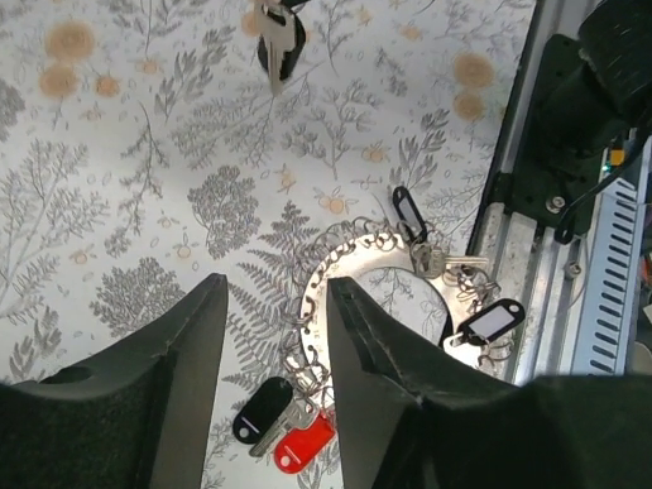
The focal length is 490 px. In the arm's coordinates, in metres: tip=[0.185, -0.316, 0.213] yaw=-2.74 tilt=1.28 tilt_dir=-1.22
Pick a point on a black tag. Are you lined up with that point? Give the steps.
Black tag: at (273, 396)
Spot straight below the gripper: (234, 369)
Offset right in the image ≈ 0.026 m
Offset up in the image ≈ -0.018 m
Image right, in the arm's axes = (cos(yaw), sin(yaw)) = (cos(-2.74), sin(-2.74)) = (-0.920, -0.391)
Image up, in the arm's axes = (-sin(yaw), cos(yaw)) = (0.391, -0.920)
Move = offset right × image right + offset up × image up = 0.026 × (-0.920, -0.391) + (-0.018) × (0.391, -0.920) = (-0.031, 0.006) m
New position = tip + move = (0.185, -0.316) + (-0.031, 0.006) = (0.154, -0.310) m
Distance to move = √((-0.031)² + 0.006²) = 0.032 m
Lined up (within 0.02 m)? 0.032 ≥ 0.02, so no
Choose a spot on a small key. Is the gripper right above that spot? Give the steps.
Small key: at (298, 415)
Spot straight below the gripper: (234, 369)
Offset right in the image ≈ 0.043 m
Offset up in the image ≈ -0.030 m
Image right, in the arm's axes = (cos(yaw), sin(yaw)) = (cos(-2.74), sin(-2.74)) = (-0.920, -0.391)
Image up, in the arm's axes = (-sin(yaw), cos(yaw)) = (0.391, -0.920)
Move = offset right × image right + offset up × image up = 0.043 × (-0.920, -0.391) + (-0.030) × (0.391, -0.920) = (-0.051, 0.011) m
New position = tip + move = (0.185, -0.316) + (-0.051, 0.011) = (0.134, -0.305) m
Distance to move = √((-0.051)² + 0.011²) = 0.052 m
Lined up (within 0.02 m)? 0.052 ≥ 0.02, so no
